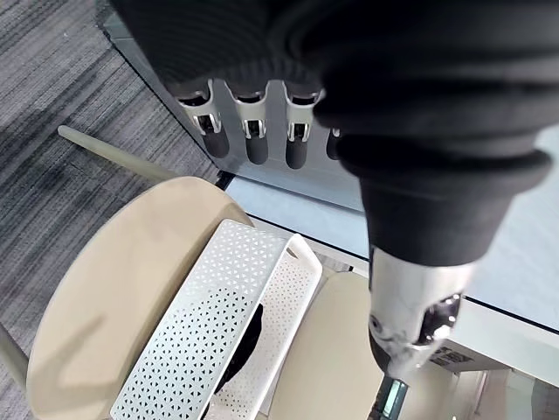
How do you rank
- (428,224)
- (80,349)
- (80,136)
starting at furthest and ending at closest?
(80,136), (80,349), (428,224)

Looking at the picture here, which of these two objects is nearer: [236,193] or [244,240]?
[244,240]

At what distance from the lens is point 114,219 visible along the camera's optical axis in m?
0.309

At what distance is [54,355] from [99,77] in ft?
1.969

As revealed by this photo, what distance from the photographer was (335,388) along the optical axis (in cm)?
51.6

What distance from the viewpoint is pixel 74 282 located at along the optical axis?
11.57 inches

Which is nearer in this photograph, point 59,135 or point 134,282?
point 134,282

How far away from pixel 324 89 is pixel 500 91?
0.030 m

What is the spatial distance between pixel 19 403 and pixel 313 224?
0.878 meters

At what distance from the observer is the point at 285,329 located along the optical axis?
1.746ft

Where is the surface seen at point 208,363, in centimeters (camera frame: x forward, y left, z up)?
(34.0, 10.1, -18.7)

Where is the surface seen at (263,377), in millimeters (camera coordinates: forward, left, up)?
(507, 45, -305)

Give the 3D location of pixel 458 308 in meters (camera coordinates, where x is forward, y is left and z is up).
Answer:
(0.067, -0.044, -0.023)

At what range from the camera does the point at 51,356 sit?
293mm

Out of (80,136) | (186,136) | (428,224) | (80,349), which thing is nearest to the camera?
(428,224)

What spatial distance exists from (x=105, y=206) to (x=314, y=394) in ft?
2.204

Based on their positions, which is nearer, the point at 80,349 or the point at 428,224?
the point at 428,224

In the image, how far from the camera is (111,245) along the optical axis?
31.6 cm

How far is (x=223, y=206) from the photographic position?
0.425 m

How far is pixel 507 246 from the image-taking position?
0.587 m

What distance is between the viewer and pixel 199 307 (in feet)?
1.206

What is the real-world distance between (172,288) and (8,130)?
0.488 m
